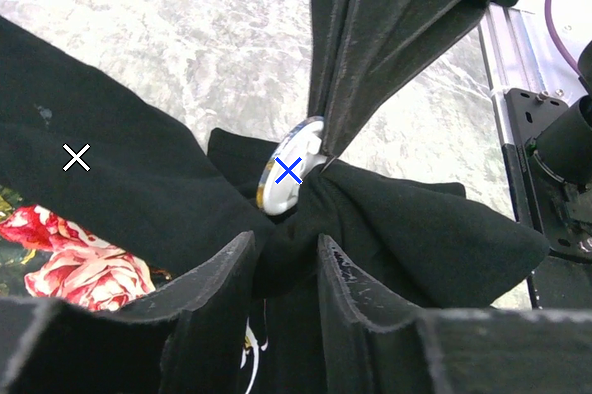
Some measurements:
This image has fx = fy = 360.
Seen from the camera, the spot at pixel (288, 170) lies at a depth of 5.1 in.
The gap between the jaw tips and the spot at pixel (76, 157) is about 5.6 in.
